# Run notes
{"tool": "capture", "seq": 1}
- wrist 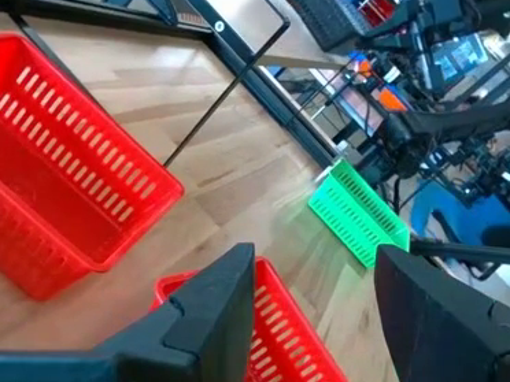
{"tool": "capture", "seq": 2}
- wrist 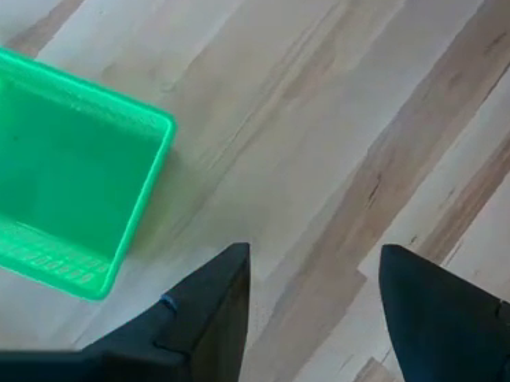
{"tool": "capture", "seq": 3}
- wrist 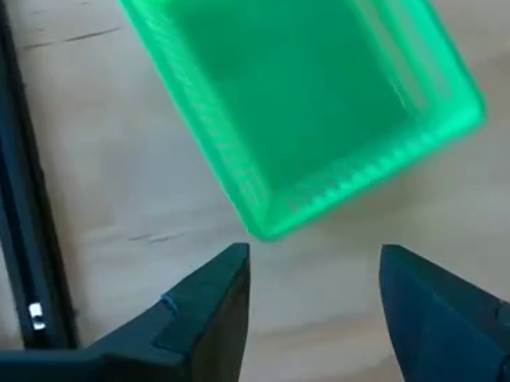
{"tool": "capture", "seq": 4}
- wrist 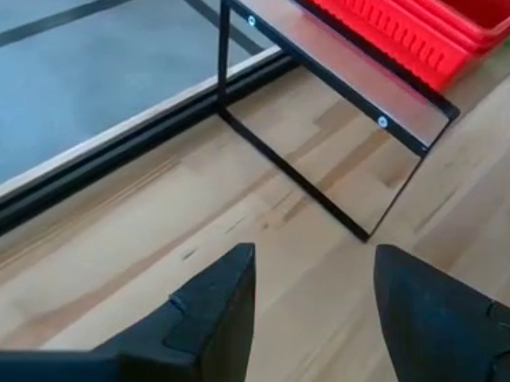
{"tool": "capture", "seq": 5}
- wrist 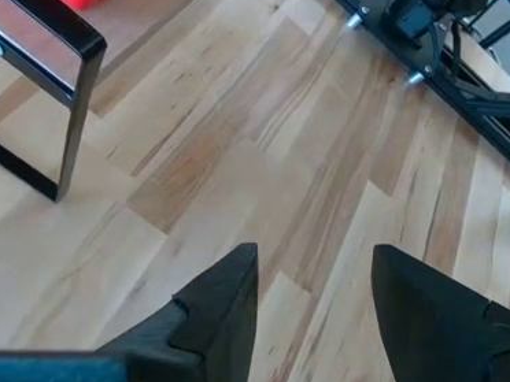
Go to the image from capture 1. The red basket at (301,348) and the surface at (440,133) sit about 488 millimetres from each other.
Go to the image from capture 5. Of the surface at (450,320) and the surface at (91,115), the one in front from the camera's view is the surface at (450,320).
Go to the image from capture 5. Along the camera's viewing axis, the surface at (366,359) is 363 millimetres out.
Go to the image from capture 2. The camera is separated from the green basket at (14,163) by 313 millimetres.
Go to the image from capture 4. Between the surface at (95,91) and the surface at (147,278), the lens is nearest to the surface at (147,278).
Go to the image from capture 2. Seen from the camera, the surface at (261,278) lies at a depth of 301 millimetres.
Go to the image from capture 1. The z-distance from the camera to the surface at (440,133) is 672 millimetres.
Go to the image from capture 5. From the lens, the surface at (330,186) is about 418 millimetres away.
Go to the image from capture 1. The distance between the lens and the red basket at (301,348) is 307 millimetres.
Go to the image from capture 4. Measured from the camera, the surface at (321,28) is 330 millimetres away.
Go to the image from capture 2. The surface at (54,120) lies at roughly 313 millimetres from the camera.
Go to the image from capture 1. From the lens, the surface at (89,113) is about 306 millimetres away.
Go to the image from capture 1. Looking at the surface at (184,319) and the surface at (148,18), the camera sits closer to the surface at (184,319).
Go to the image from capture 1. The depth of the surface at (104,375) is 35 millimetres.
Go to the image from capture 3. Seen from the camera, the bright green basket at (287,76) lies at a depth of 240 millimetres.
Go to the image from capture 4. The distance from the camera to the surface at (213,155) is 436 millimetres.
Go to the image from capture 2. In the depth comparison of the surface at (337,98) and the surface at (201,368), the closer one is the surface at (201,368).
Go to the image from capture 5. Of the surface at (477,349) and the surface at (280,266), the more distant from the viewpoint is the surface at (280,266).
